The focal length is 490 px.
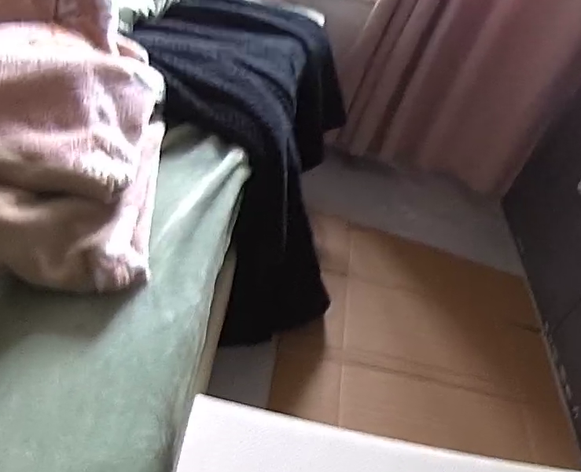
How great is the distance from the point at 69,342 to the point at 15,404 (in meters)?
0.06

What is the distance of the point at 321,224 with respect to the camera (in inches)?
49.74

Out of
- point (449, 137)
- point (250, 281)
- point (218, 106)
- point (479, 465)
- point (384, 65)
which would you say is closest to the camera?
point (479, 465)

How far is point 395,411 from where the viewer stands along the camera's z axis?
0.83 metres

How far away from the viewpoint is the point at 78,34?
0.44 m

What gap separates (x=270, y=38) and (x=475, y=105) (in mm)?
782

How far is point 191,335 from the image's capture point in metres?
0.35

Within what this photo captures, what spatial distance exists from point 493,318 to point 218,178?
0.89 m

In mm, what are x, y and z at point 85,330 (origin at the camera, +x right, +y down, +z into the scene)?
(-144, 55, 310)

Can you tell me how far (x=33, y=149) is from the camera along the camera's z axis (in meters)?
0.33

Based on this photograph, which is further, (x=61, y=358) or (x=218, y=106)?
(x=218, y=106)

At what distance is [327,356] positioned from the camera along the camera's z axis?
90.9cm

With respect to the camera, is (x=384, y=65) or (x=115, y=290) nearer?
(x=115, y=290)

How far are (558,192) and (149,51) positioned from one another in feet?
3.91

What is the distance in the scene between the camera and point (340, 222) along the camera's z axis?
1290mm

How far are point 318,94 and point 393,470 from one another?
885 mm

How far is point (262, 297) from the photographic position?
0.78 metres

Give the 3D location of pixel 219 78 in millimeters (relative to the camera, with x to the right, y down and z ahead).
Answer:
(-95, -200, 584)

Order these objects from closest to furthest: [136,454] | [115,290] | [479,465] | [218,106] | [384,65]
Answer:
[136,454] < [479,465] < [115,290] < [218,106] < [384,65]

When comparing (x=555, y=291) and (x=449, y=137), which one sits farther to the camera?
(x=449, y=137)

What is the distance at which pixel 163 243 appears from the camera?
0.40 m

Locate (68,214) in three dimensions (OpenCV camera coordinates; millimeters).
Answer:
(-163, -25, 330)

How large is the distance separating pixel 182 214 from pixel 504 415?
0.79m
